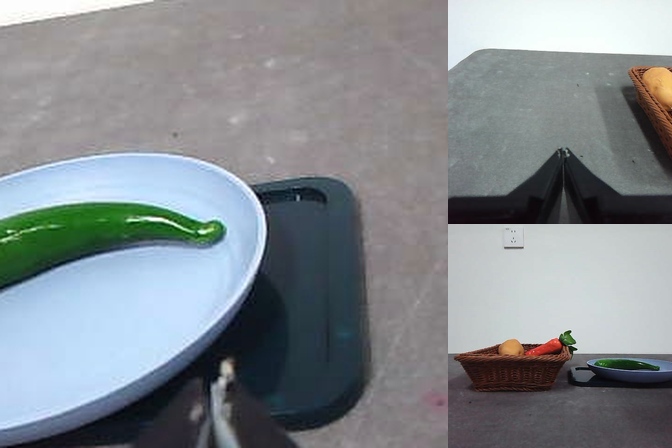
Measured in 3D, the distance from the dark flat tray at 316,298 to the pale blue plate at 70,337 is 10cm.
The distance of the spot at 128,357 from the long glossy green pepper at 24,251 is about 8cm.
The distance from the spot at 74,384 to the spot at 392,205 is 17cm.
